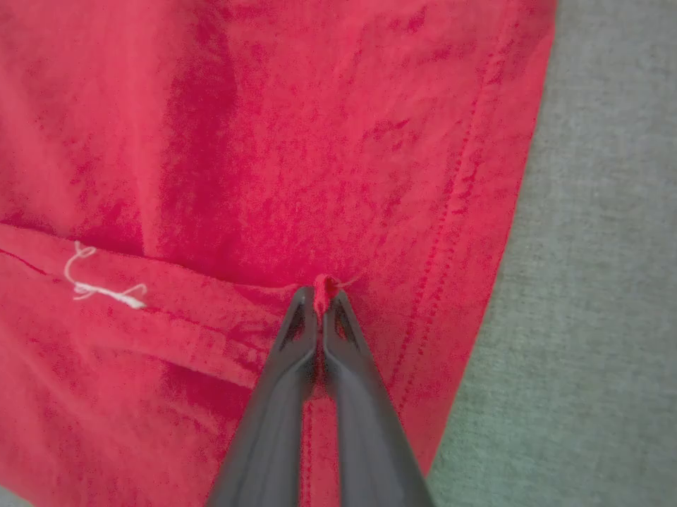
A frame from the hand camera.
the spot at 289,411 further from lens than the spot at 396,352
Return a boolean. false
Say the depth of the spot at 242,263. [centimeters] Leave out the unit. 11
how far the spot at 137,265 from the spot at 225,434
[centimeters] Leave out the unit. 6
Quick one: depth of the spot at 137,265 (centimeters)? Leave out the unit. 10
